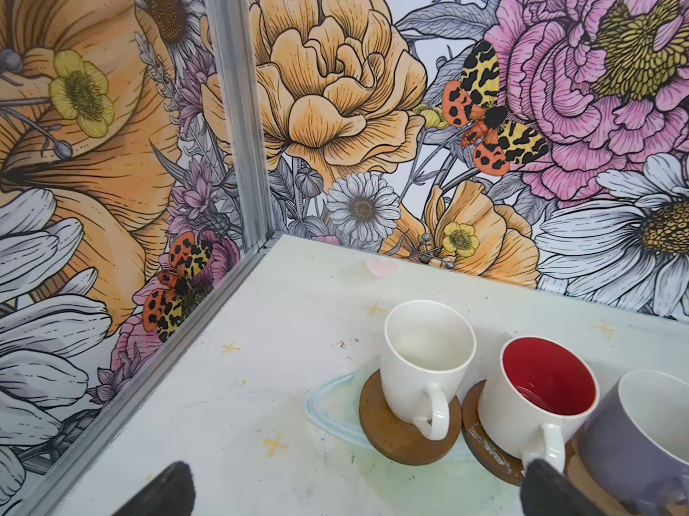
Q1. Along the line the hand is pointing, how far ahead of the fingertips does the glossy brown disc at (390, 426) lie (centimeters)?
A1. 18.8 cm in the pointing direction.

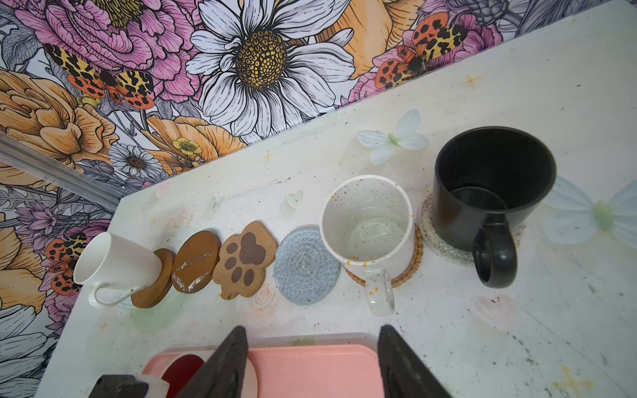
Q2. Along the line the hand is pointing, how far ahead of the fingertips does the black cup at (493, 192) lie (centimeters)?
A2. 17.1 cm in the pointing direction.

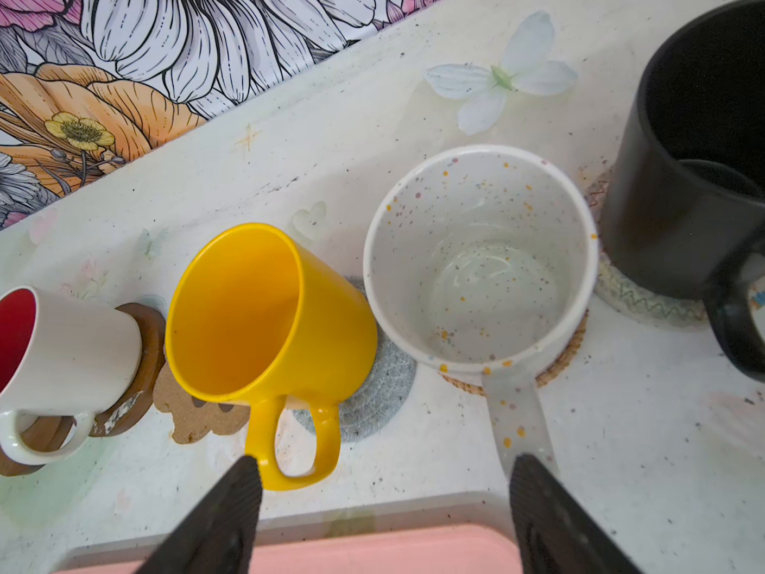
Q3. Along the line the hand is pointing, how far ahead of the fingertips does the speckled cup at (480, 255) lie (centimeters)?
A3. 14.6 cm in the pointing direction.

